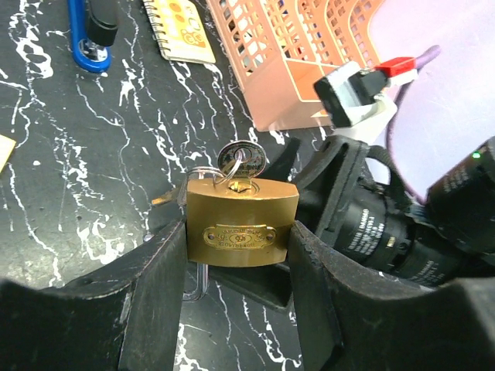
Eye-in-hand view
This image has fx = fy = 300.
Query: Hey, how wide's the brass padlock at (240, 219)? Answer in a sentence.
Result: My estimate is 46 millimeters.
Query: Need depth of the brass padlock at (240, 219) from the camera. Tell me briefly.
Result: Approximately 128 millimeters.
